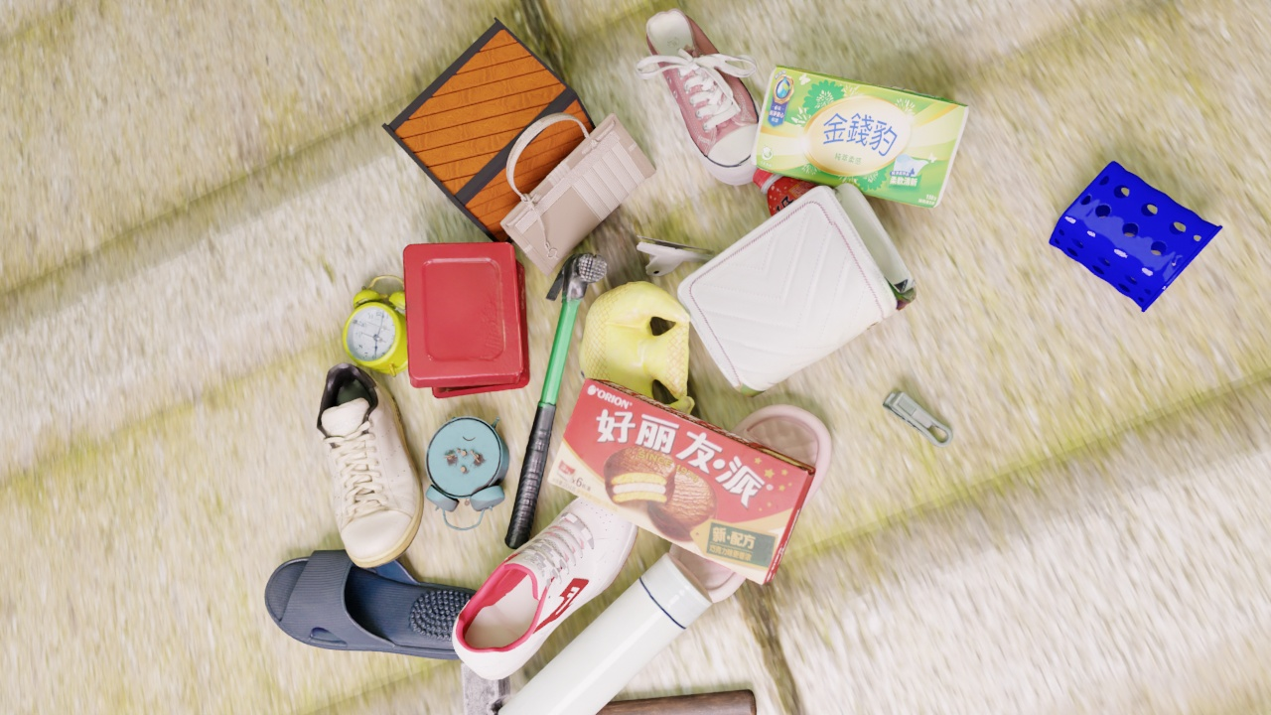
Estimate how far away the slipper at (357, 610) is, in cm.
95.5
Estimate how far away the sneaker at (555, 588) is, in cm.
90.0
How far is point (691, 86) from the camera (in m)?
0.97
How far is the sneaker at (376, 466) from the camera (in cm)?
96.8
